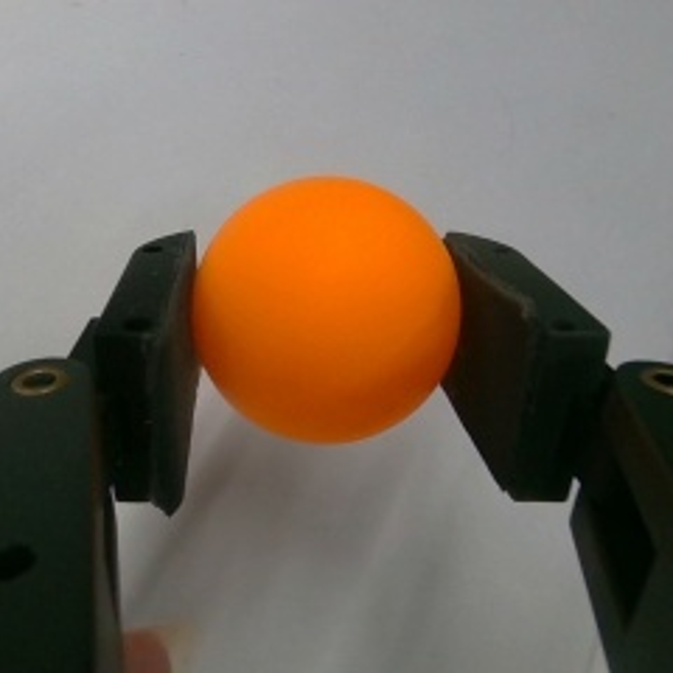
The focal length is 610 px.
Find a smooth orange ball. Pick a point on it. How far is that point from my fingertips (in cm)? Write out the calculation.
Where the fingertips would meet: at (306, 310), depth ≈ 10.8 cm
Smooth orange ball: at (326, 304), depth ≈ 8.8 cm
Forward = object depth - fingertip depth = 8.8 - 10.8 = -2.0 cm
Right of the fingertips ≈ 0.2 cm
Down from the fingertips ≈ 0.0 cm
Total distance = sqrt(forward^2 + right^2 + down^2) = sqrt((-2.0)^2 + 0.2^2 + 0.0^2) = 2.0 cm
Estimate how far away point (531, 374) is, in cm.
8.1
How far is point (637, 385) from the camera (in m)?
0.075
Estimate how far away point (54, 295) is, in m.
0.145
